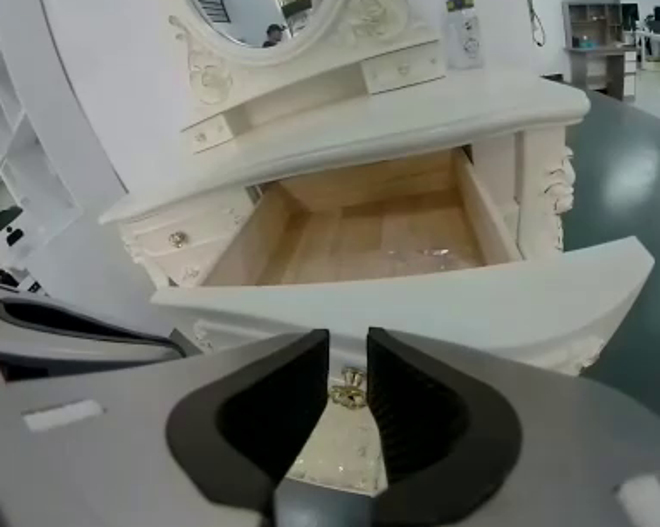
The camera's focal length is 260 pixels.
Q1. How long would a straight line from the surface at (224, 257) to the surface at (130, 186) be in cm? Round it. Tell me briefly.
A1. Around 117 centimeters.

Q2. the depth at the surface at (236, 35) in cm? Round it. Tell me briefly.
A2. Depth: 53 centimeters.

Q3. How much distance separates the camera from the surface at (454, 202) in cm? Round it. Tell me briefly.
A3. It's roughly 35 centimeters from the lens.

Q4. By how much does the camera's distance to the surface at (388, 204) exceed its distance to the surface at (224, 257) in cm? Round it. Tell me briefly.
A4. Estimated 8 centimeters.

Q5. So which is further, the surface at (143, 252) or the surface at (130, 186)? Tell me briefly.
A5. The surface at (130, 186) is the more distant one.

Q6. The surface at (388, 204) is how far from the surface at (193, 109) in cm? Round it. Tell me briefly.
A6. 72 centimeters or so.

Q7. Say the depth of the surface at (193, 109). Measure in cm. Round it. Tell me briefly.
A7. Its depth is about 69 centimeters.

